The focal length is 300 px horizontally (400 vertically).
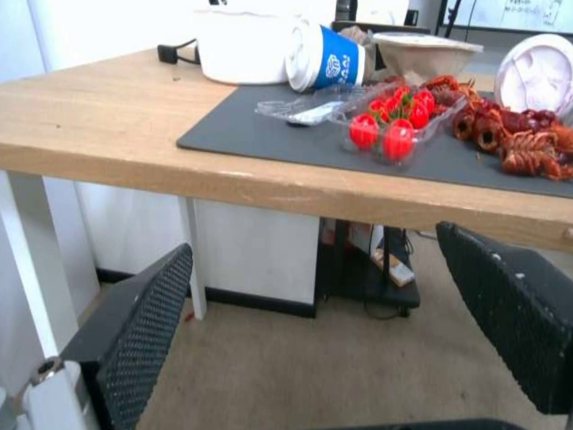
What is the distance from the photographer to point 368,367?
39.20 inches

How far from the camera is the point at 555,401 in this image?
6.9 cm

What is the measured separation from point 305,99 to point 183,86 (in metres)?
0.20

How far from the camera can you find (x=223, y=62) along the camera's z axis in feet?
1.58

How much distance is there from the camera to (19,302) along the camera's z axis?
0.86 meters

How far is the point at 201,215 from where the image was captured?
1042 mm

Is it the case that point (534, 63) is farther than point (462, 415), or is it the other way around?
point (462, 415)

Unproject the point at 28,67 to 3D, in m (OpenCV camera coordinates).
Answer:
(-0.736, -0.316, 0.843)

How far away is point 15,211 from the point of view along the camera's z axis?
0.41 meters

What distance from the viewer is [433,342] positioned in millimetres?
1087

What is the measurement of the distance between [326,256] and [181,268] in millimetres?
1207

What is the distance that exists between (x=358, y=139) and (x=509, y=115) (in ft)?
0.62

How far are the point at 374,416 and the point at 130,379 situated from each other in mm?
955

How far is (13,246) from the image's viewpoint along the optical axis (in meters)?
0.43

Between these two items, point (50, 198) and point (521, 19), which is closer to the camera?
point (50, 198)

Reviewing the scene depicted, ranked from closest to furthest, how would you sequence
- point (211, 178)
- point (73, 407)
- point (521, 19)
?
point (73, 407) → point (211, 178) → point (521, 19)

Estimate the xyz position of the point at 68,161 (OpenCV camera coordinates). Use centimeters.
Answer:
(-19.7, -3.6, 26.6)

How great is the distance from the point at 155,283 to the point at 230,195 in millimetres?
165

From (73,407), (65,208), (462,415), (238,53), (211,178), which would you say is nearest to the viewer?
(73,407)

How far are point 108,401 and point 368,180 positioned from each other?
220mm

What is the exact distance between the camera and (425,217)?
231mm

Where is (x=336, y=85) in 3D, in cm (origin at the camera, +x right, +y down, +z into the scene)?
(8.0, -15.1, 46.4)

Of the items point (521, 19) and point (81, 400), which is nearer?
point (81, 400)
